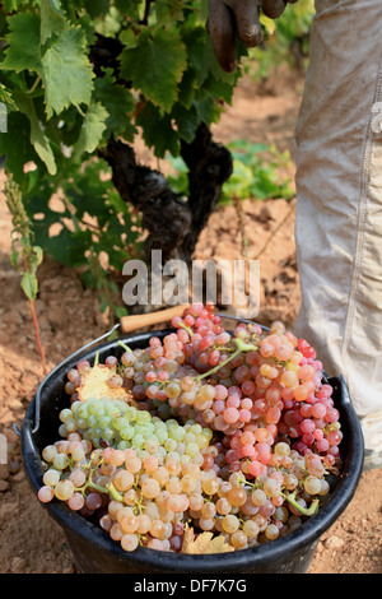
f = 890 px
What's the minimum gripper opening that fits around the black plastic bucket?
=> ~299 mm
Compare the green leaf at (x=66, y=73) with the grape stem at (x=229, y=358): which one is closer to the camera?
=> the grape stem
